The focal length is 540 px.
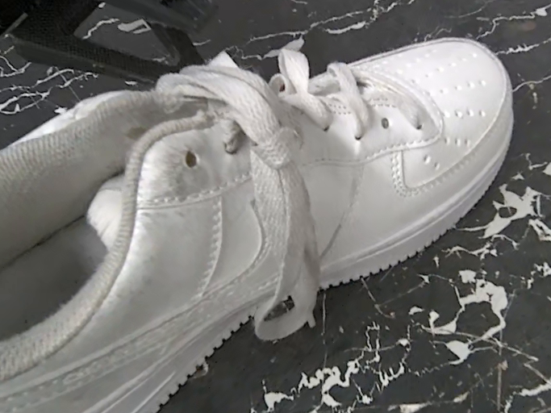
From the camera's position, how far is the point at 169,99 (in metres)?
0.17

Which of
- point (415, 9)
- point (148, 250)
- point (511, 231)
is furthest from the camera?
point (415, 9)

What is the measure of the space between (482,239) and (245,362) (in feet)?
0.41

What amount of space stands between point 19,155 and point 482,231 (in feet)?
0.65

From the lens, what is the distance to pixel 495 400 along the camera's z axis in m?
0.21

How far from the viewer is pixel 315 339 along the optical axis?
23.6cm

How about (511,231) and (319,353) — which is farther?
(511,231)

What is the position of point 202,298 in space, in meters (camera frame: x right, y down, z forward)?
(-0.022, 0.028, 0.178)

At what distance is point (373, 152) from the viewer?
19.8 centimetres

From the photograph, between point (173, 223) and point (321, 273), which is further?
point (321, 273)

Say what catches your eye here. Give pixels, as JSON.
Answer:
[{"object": "laces", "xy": [259, 126]}]

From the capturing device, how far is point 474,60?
24.4 centimetres

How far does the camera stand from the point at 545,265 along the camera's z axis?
0.24 m

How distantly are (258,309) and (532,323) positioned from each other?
0.12 meters

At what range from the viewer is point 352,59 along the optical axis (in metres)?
0.33

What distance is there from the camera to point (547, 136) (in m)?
0.28

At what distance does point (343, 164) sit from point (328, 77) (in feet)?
0.14

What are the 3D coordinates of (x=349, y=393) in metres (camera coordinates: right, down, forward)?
(0.032, 0.073, 0.223)
